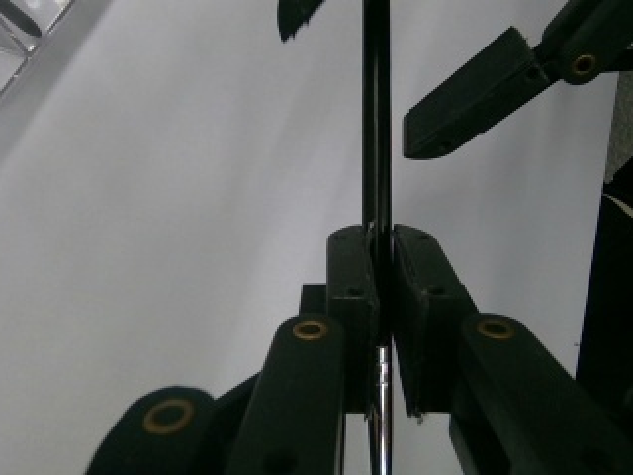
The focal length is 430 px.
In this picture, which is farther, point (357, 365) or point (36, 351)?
point (36, 351)

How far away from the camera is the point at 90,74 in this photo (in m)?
0.213

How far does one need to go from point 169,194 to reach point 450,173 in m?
0.133

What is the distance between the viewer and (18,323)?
175 millimetres

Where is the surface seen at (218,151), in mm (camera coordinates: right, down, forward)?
(-46, -41, 204)

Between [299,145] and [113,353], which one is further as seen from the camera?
[299,145]

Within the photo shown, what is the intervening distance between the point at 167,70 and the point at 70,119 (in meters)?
0.051

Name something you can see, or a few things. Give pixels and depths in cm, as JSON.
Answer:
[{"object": "slim black pen", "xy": [374, 119], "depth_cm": 9.1}]

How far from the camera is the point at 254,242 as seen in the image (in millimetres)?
191

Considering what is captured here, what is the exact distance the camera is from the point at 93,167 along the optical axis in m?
0.198

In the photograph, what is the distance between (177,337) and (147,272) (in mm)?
31

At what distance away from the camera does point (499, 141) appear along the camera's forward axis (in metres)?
0.214

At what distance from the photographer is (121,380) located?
171 millimetres

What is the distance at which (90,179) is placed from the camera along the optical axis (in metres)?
0.196

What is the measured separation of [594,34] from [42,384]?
0.694ft

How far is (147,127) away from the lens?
0.206 meters

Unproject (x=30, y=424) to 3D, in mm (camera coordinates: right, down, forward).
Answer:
(-107, 70, 164)

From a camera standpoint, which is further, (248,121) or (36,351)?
(248,121)
